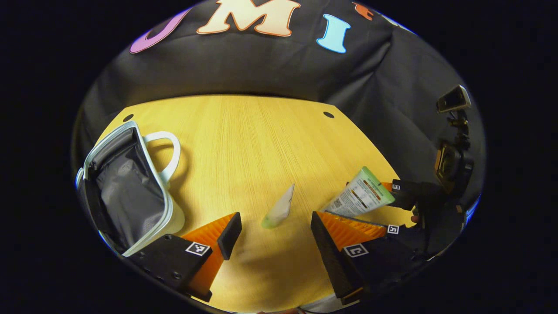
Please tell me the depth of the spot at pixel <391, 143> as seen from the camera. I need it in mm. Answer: About 620 millimeters.
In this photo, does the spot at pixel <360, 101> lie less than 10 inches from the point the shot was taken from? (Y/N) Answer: N.
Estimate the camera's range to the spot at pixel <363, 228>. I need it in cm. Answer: About 9.1 centimeters.
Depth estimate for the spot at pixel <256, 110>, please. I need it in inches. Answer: About 17.4 inches.
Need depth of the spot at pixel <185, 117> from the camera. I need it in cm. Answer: About 33.7 centimeters.
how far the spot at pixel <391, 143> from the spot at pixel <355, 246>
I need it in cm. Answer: About 84.4 centimeters.
